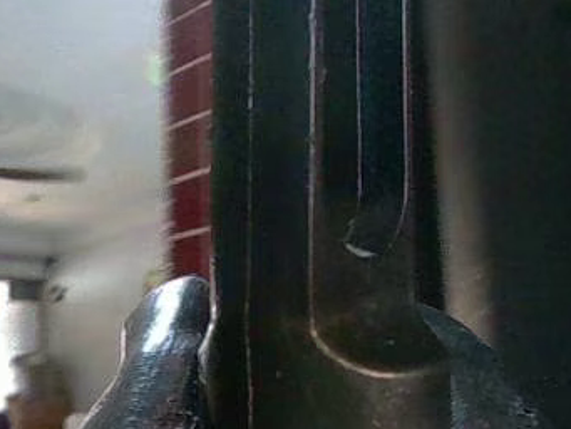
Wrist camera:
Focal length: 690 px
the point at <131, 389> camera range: 0.064 metres
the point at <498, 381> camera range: 0.066 metres
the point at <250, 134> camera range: 0.062 metres
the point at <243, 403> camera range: 0.059 metres
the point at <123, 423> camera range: 0.060 metres
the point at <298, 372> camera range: 0.057 metres
